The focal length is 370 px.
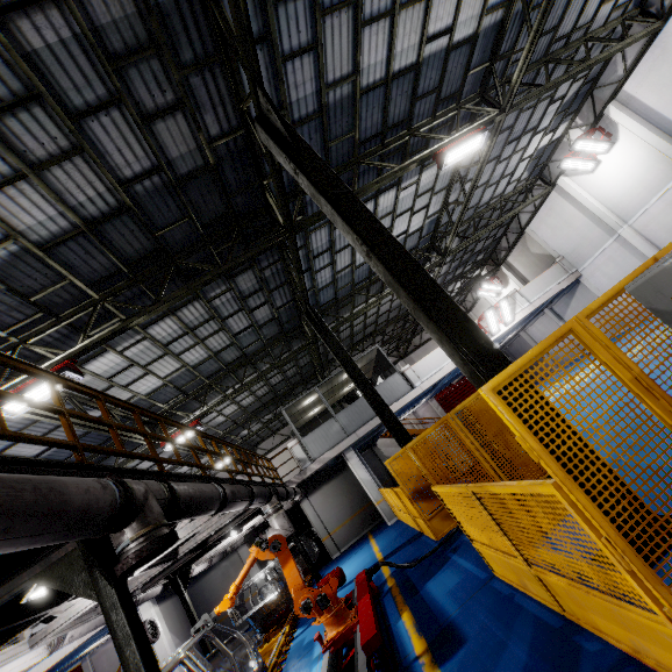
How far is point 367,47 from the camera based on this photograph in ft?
26.1

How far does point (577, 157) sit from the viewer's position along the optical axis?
16.8 m

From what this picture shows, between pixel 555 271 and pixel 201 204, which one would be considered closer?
pixel 201 204

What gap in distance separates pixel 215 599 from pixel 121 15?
22.7m

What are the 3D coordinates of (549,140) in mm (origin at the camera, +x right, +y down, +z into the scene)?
(10068, -9233, 17219)

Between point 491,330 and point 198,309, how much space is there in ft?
48.2

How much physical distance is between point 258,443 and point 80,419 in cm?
2613

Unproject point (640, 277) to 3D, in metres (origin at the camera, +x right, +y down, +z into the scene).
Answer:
(2.12, -0.41, 2.55)

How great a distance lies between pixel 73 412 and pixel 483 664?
18.3ft

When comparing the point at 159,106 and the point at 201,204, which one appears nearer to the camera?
the point at 159,106

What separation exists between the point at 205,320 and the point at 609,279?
67.3 ft

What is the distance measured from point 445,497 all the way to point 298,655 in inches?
260

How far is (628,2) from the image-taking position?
39.9ft

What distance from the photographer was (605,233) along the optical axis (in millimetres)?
18421

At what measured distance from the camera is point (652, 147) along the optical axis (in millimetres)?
14532

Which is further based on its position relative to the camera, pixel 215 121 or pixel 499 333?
pixel 499 333

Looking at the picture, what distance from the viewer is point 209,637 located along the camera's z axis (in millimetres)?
7121

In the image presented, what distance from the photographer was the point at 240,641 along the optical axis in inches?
322

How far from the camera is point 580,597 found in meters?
3.20

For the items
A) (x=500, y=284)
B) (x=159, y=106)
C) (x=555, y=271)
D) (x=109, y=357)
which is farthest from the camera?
(x=500, y=284)

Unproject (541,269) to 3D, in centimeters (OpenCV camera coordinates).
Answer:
(1321, -430, 2360)

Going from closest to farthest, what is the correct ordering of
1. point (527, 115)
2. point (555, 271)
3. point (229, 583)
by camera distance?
point (527, 115), point (229, 583), point (555, 271)

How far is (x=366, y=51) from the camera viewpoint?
8019mm
